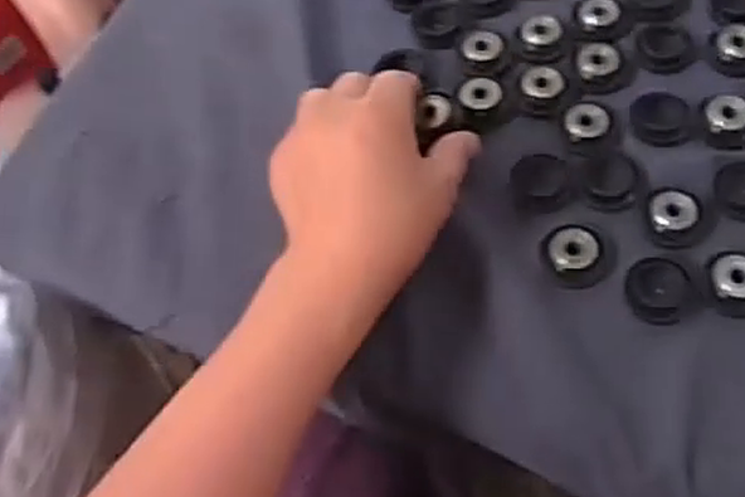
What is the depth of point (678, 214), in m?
0.446
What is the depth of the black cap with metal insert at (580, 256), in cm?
44.3
